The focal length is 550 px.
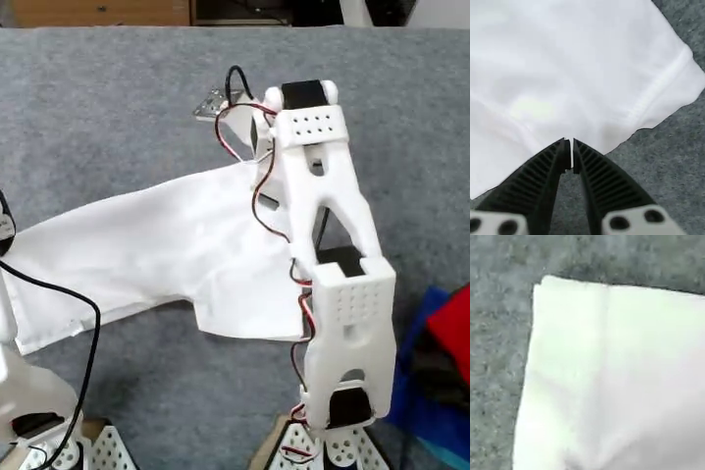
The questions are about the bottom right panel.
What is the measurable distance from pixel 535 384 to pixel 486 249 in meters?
0.041

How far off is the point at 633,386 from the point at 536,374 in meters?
0.029

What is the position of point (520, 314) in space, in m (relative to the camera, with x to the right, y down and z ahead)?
(-0.020, -0.011, 0.171)

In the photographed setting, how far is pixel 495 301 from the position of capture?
170mm

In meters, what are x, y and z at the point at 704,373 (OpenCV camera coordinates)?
(0.034, 0.006, 0.160)

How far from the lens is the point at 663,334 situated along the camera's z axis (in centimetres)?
16.0

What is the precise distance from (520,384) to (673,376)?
0.165ft

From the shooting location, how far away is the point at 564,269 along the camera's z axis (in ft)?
0.541

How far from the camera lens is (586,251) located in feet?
0.534

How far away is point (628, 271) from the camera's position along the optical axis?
0.537 feet

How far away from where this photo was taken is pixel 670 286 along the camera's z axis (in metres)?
0.163

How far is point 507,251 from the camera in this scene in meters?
0.165

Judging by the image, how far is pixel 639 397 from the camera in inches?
6.32

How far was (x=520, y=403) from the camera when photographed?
18.0 cm

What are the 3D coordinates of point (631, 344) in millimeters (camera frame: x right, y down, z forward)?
(13, -2, 160)
